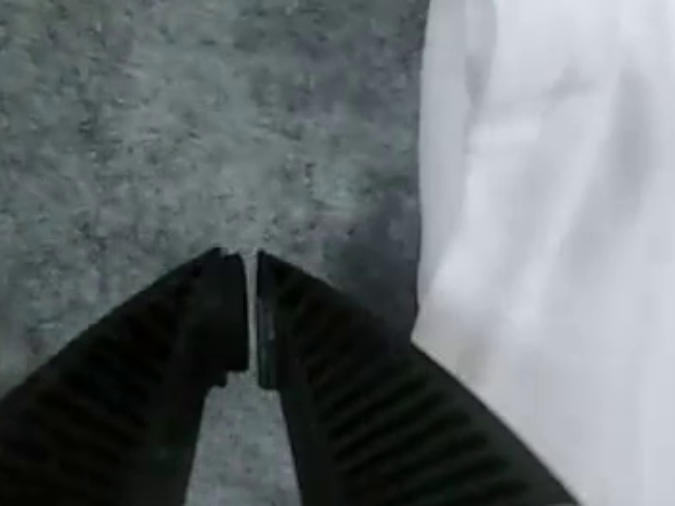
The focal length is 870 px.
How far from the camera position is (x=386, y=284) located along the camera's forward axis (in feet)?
0.546

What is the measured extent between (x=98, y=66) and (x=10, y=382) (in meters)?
0.080

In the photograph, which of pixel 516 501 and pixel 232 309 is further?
pixel 232 309

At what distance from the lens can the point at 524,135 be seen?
13.8 cm

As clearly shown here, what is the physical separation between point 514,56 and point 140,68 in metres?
0.062

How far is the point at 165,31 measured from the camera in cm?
14.1

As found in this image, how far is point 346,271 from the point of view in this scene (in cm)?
16.6

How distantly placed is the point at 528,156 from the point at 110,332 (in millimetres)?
70

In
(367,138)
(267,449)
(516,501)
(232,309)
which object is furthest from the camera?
(267,449)

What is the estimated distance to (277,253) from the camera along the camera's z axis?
0.540 feet

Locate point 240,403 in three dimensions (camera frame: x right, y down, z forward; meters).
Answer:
(-0.021, 0.032, 0.187)

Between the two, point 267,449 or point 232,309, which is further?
point 267,449

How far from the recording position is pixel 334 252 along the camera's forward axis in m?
0.163

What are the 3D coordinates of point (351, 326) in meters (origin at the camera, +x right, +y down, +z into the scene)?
(0.002, 0.010, 0.117)

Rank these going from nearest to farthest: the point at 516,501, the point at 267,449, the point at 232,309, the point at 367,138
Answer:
the point at 516,501 → the point at 232,309 → the point at 367,138 → the point at 267,449

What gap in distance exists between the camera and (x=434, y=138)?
14.5cm

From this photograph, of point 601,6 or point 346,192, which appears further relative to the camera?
point 346,192

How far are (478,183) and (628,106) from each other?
25 millimetres

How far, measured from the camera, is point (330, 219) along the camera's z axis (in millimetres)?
159

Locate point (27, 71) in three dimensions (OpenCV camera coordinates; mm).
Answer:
(-54, -31, 147)

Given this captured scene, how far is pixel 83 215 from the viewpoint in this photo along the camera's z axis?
16.3 cm

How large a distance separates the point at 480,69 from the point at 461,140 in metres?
0.012

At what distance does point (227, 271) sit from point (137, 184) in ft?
0.124
